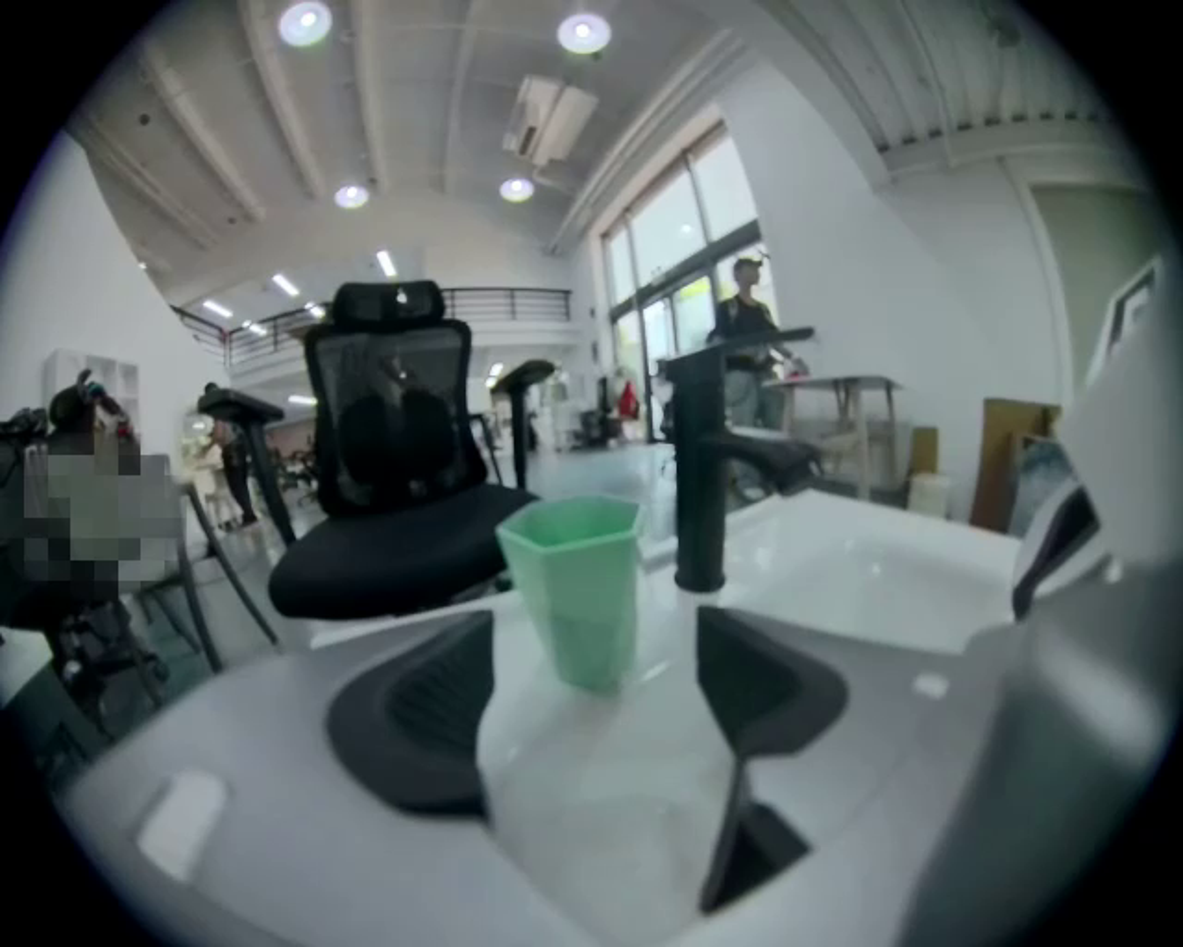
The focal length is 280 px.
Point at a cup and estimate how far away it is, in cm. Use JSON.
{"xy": [577, 590], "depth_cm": 10.9}
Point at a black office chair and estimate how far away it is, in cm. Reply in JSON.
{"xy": [398, 502], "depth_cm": 65.8}
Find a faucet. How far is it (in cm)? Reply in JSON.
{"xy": [701, 472], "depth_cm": 17.7}
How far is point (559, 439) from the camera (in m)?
5.592
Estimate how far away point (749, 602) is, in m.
0.179
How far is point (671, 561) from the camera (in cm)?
23.4
